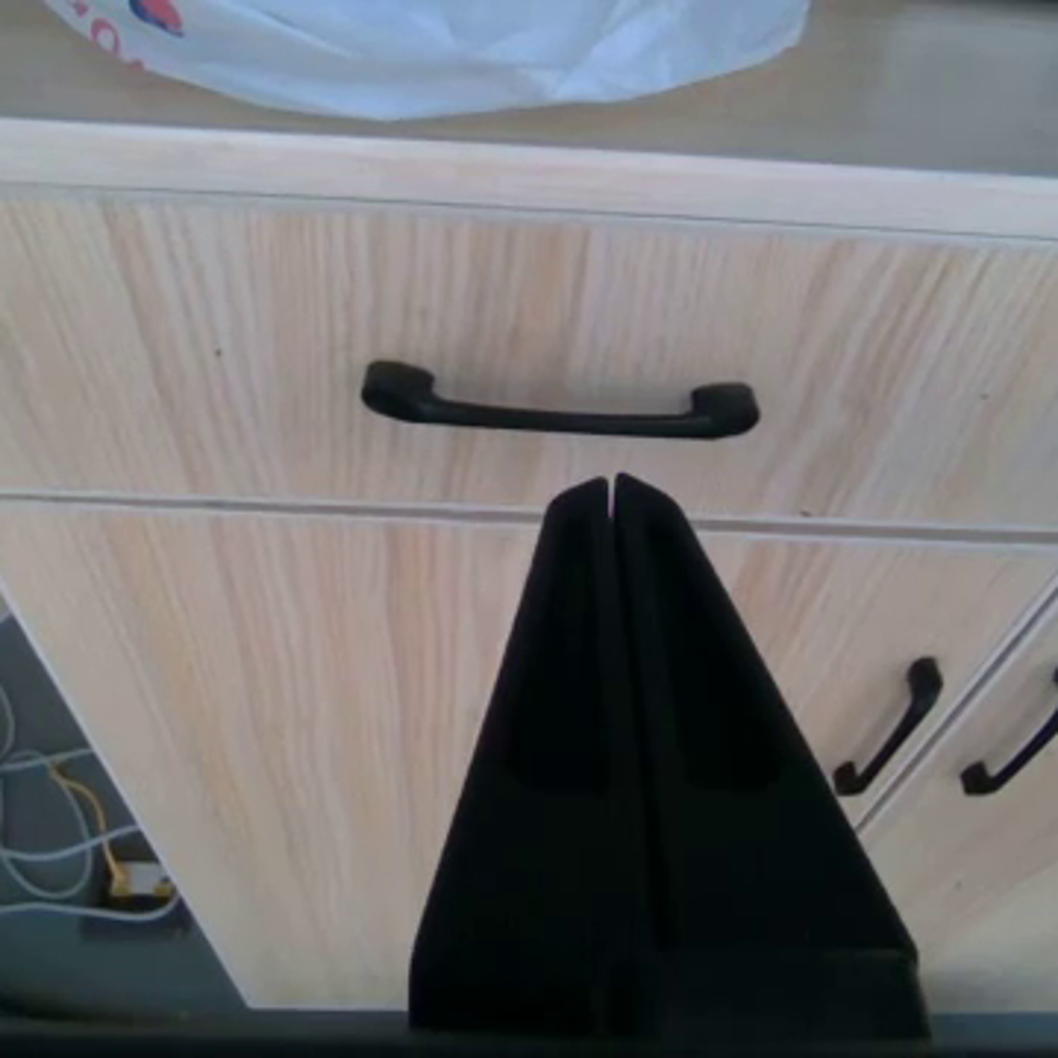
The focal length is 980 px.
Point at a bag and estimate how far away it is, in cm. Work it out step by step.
Location: (383, 60)
Opposite edges: (124, 60), (765, 60)
Size in pixels = 765 - 124 = 641 px
Actual size: about 16.0 cm
Depth = focal length * actual size / size in pixels = 980 * 16.0 / 641 = 24.5 cm
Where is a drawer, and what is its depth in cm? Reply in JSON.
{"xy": [127, 339], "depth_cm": 26.5}
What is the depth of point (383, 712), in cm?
43.5
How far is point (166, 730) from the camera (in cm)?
44.3
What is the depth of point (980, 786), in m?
0.50
